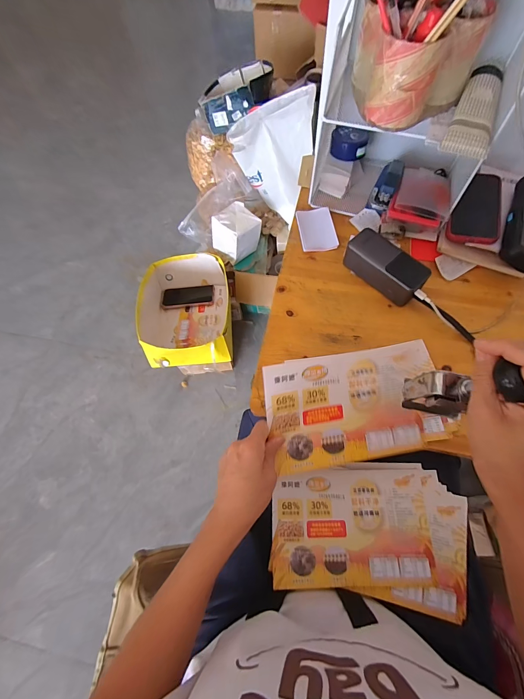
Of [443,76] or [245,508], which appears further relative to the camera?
[443,76]

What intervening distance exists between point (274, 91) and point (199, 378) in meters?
1.091

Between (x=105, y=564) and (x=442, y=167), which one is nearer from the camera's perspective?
(x=442, y=167)

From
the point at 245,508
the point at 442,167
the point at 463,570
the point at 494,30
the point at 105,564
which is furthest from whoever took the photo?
the point at 105,564

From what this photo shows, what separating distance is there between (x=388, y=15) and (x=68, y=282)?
1141mm

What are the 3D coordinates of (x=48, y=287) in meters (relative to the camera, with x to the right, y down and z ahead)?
(-0.758, -0.217, 1.123)

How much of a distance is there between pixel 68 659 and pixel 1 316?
104.0 cm

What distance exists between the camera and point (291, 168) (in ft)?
2.657

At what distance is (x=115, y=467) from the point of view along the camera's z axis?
2.944 ft

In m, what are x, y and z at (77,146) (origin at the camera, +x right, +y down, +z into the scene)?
(-0.845, -0.928, 1.471)

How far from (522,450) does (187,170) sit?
4.676 ft

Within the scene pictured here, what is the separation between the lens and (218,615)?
38.4 cm

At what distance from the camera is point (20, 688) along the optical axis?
0.738 m

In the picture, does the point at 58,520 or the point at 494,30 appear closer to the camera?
the point at 494,30

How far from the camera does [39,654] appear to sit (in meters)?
0.739

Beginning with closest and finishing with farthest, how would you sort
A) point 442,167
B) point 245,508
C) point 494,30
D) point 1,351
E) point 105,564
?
point 245,508 < point 494,30 < point 442,167 < point 105,564 < point 1,351

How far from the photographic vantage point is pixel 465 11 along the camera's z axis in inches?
16.29

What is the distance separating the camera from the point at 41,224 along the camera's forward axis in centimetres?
146.0

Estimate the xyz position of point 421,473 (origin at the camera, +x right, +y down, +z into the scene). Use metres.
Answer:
(0.226, 0.177, 0.429)

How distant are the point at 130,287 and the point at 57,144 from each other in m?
0.852

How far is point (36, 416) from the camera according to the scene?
3.297 ft

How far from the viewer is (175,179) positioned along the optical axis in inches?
50.99

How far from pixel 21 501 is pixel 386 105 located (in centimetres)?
124.2
